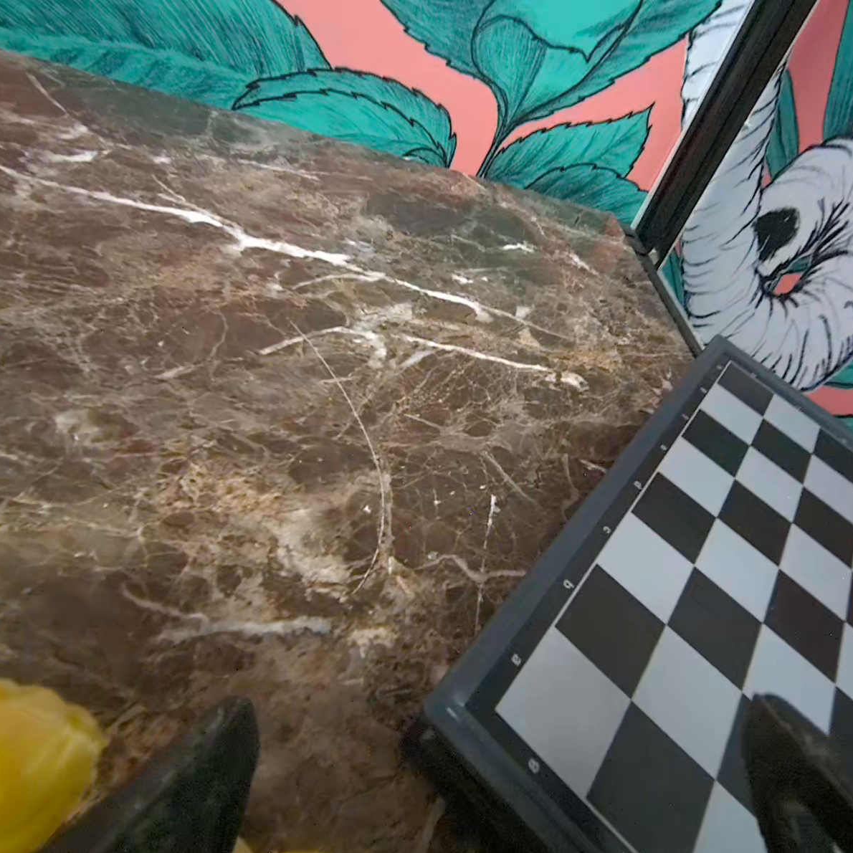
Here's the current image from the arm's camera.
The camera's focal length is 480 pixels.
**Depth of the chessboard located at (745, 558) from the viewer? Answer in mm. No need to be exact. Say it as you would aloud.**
one hundred seventy-nine millimetres

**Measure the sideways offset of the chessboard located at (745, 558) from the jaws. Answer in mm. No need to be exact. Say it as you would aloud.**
right by ninety-one millimetres

